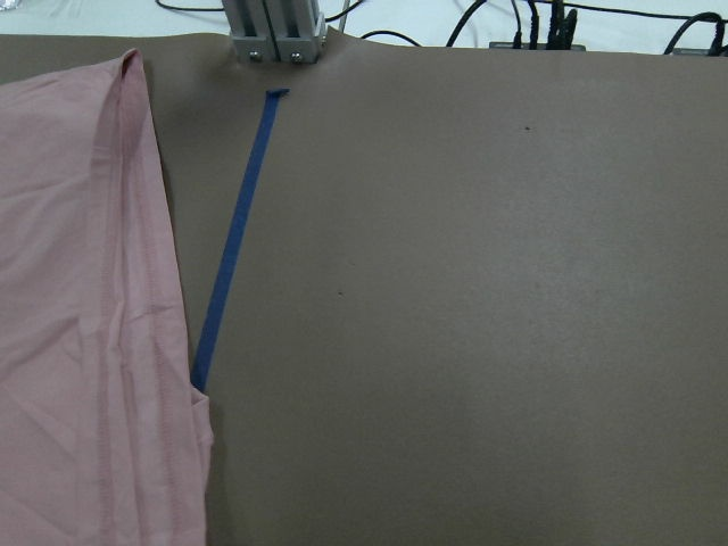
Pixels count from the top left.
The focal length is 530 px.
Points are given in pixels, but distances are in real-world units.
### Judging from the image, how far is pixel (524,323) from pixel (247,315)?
16.3 centimetres

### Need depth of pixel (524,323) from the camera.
30.1 centimetres

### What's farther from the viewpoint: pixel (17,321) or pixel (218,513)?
pixel (17,321)

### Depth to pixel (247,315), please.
31.5 centimetres

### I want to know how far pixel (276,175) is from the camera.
36.1 centimetres

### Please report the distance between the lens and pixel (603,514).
25.4 centimetres

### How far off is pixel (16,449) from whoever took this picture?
28.7 centimetres

